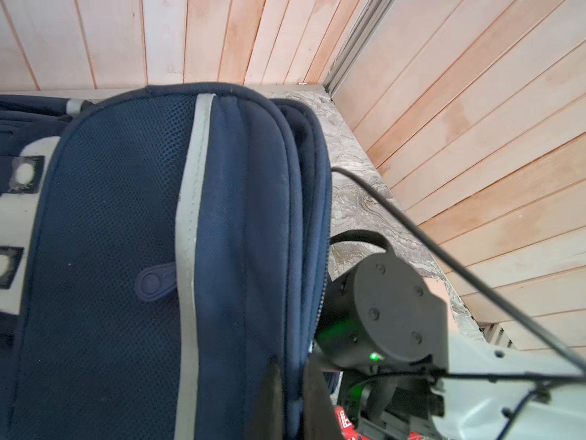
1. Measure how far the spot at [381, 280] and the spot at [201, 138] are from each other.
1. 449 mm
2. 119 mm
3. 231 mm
2
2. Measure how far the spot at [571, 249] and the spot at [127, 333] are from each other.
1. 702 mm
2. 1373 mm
1
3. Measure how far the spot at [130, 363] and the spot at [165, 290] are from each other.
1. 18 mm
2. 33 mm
2
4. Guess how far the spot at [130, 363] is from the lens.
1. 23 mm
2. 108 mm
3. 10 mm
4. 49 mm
2
